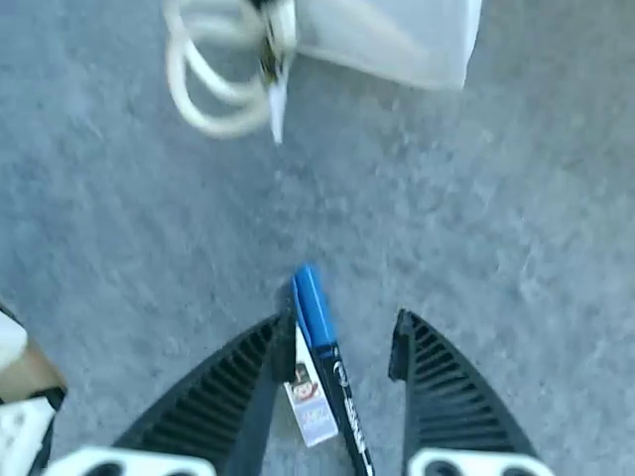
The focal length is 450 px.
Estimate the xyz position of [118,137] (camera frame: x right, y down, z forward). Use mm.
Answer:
(-119, -57, 254)

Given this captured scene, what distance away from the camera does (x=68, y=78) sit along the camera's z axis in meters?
0.263

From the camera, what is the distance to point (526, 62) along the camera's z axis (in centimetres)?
27.2

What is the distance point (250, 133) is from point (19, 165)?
128 millimetres

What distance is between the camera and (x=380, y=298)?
0.760 ft

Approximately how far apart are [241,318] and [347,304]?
0.055 metres

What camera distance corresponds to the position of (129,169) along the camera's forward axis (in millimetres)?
249

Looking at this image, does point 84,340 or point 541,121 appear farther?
point 541,121

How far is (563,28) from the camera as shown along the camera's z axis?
280 mm

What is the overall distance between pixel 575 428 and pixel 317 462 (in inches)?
4.92

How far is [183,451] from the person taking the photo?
0.256 feet

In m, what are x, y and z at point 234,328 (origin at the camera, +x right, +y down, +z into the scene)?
(-0.048, 0.046, 0.226)

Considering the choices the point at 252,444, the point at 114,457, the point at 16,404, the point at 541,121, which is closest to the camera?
the point at 114,457

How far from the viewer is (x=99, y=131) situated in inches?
10.02

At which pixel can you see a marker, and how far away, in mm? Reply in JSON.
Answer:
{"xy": [311, 307], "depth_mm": 220}

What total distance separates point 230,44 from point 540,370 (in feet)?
0.821

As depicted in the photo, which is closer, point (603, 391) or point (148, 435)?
point (148, 435)

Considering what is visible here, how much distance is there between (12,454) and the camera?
19.5 centimetres

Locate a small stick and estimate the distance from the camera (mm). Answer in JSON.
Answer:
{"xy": [307, 401], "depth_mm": 204}
